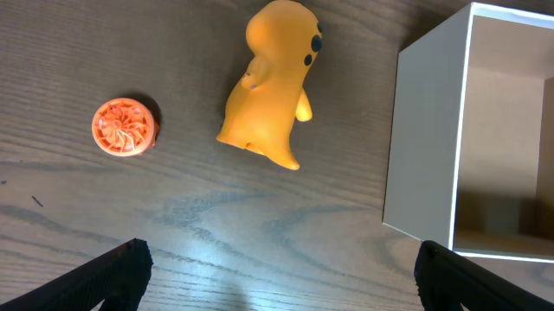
<question>What is the up/down distance the TCP must travel in the tool frame to align with the yellow toy?</question>
<answer>Up: 1.5 centimeters</answer>
<question>How far are the pincers' tips from the small orange disc?</question>
<answer>21.0 centimeters</answer>
<question>How far must the jaws travel forward to reach the level of the yellow toy?</question>
<answer>14.6 centimeters</answer>
<question>For the yellow toy, what's the left/right correction for the gripper?</question>
<answer>Left: 0.8 centimeters</answer>
